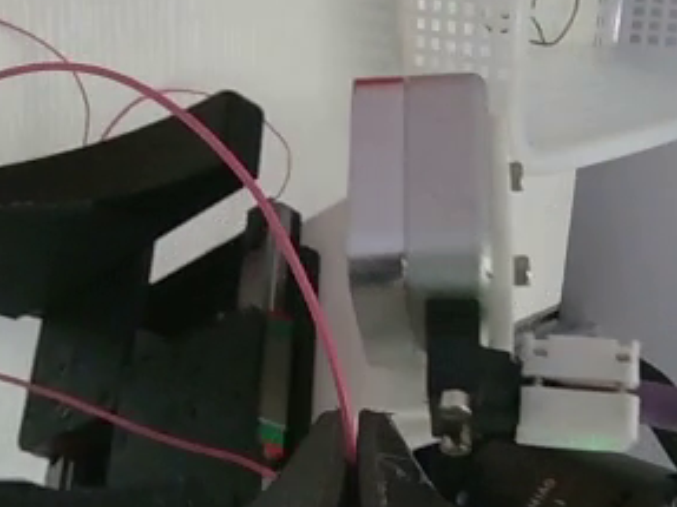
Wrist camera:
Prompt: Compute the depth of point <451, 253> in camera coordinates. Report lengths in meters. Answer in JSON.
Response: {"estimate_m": 0.146}

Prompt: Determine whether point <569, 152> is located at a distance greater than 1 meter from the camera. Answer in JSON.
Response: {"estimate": false}

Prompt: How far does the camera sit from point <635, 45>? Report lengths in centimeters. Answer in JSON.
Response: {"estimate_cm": 74.6}

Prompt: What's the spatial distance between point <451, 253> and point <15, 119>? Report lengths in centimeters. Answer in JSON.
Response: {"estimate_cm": 28.8}

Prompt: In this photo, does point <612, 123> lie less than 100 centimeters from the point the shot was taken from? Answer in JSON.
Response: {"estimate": true}

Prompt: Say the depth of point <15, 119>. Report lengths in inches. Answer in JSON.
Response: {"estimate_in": 15.2}

